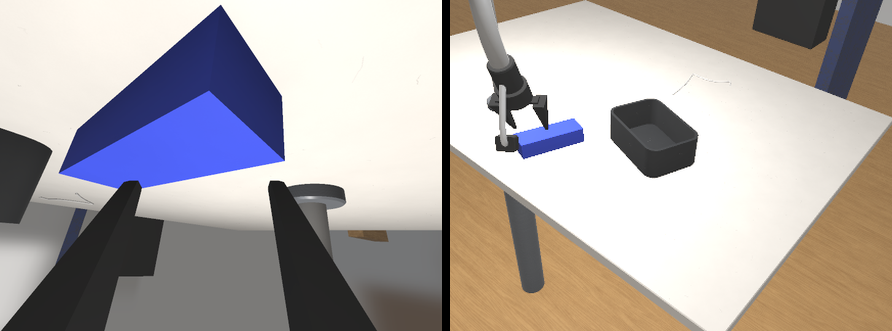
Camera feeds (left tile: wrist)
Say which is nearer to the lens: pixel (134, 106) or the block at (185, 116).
block at (185, 116)

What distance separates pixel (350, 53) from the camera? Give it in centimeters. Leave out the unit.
8.7

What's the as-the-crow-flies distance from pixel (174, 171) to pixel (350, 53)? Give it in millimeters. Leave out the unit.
114

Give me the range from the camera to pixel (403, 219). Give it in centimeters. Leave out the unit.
43.3

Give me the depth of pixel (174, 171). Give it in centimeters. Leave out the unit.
13.0

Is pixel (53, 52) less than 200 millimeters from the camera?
yes

